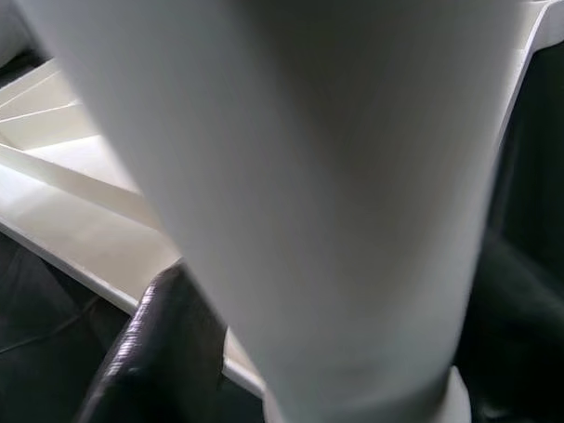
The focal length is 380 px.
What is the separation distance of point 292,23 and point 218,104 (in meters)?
0.015

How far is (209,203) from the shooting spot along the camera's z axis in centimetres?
6.2

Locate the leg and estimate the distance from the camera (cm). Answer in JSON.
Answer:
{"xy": [305, 193], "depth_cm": 5.3}

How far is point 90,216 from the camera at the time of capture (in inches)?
9.11

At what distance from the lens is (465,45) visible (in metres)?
0.065

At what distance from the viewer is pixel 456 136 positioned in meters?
0.060

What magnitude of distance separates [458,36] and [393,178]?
27mm

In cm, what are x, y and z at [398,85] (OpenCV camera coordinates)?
(1.6, -1.7, 5.0)

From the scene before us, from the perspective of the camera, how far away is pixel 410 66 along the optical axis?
51 mm

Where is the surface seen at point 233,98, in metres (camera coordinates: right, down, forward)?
(-0.007, -0.015, 0.051)

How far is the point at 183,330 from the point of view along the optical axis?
66 millimetres

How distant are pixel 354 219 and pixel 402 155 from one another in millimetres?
11

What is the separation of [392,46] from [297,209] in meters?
0.025

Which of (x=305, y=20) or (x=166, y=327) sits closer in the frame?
(x=305, y=20)

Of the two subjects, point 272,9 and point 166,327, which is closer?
point 272,9

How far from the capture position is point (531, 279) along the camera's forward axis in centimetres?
6.3

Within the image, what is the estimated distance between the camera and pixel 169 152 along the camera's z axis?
6.1 cm
